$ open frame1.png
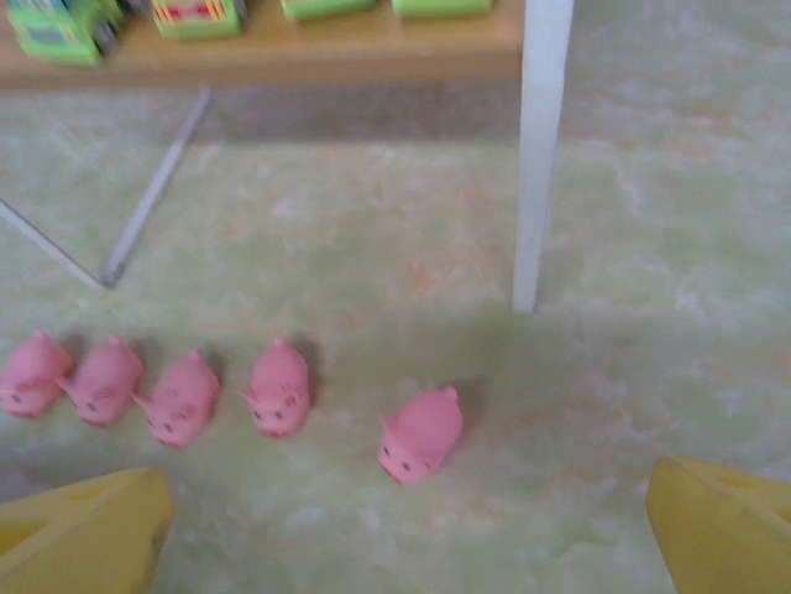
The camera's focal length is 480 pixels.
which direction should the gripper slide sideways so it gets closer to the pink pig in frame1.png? left
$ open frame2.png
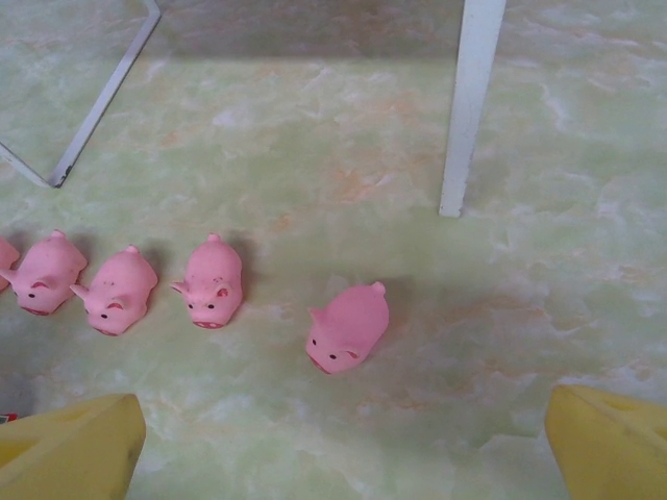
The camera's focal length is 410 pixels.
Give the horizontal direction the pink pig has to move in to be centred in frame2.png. right
